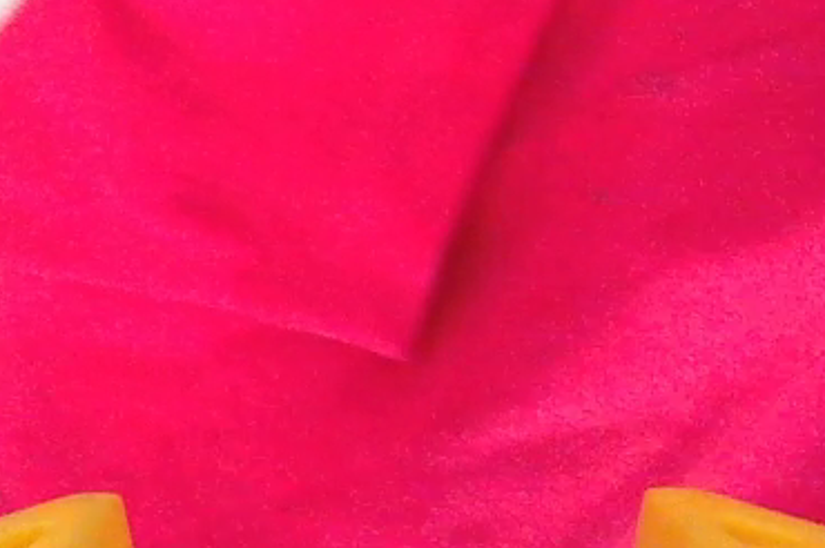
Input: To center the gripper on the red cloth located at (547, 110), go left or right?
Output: right
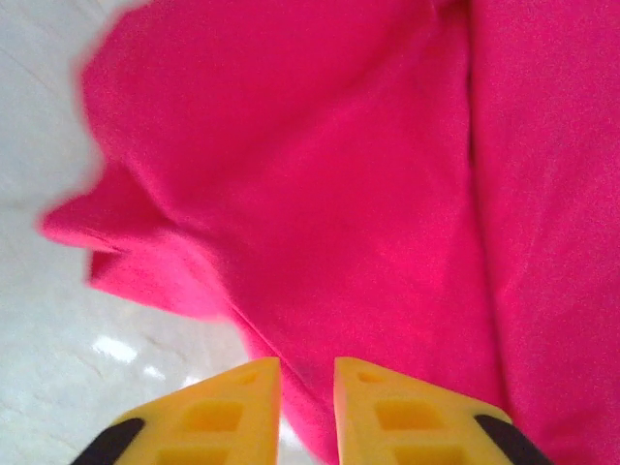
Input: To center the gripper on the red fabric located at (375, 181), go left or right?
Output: right
